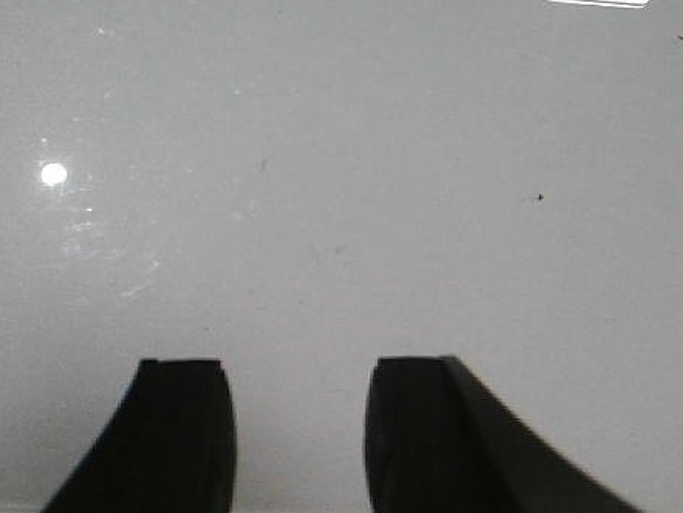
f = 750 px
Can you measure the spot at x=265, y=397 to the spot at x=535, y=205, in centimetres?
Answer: roughly 18.0 centimeters
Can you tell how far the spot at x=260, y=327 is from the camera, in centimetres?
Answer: roughly 36.3 centimeters
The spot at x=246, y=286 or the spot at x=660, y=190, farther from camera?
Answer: the spot at x=660, y=190
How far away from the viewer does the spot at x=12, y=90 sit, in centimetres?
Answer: roughly 40.1 centimeters
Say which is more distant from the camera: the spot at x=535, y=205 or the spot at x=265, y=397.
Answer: the spot at x=535, y=205
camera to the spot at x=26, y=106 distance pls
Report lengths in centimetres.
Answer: roughly 39.9 centimeters
